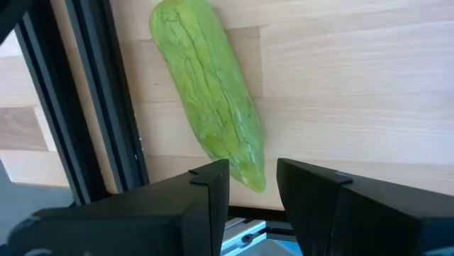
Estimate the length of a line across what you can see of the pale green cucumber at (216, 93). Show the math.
Real span ≈ 4.2 cm
Endpoints: (184, 108), (245, 81)
Span in pixels = √((245 - 184)² + (108 - 81)²) = 67 px
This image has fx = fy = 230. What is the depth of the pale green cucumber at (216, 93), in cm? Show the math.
Distance = focal length × real span / span in pixels = 230 × 4.2 / 67 = 14.4 cm
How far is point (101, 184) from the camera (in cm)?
22.4
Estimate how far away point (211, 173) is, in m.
0.076
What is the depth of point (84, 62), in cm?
16.9
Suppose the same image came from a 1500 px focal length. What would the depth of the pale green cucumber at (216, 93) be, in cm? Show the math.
Distance = focal length × real span / span in pixels = 1500 × 4.2 / 67 = 94.0 cm
